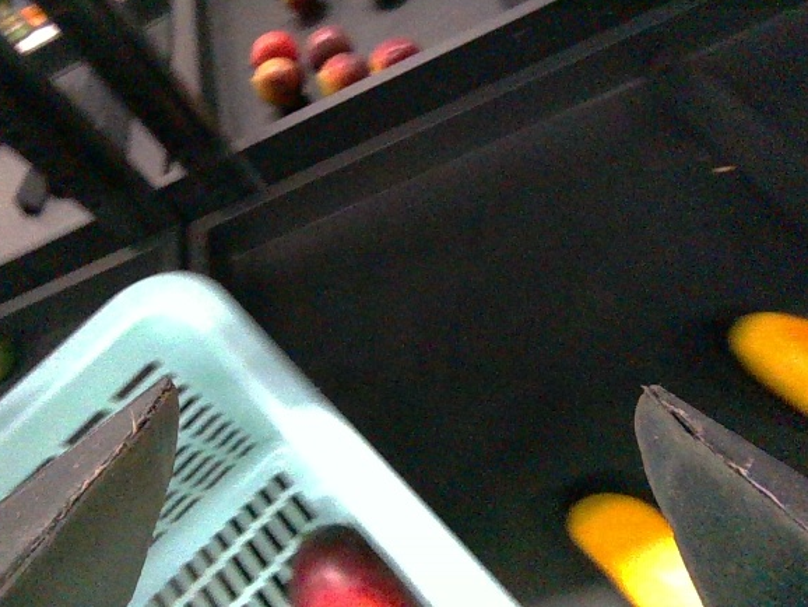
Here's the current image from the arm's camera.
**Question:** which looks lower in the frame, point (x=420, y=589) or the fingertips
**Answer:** point (x=420, y=589)

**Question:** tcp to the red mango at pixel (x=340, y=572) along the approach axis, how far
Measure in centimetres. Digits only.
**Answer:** 13.4

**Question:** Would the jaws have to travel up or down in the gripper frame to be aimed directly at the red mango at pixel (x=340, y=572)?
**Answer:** down

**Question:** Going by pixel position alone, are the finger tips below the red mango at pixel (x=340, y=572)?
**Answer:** no

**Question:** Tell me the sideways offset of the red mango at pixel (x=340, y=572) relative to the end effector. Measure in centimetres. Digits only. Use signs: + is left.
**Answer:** +2.2

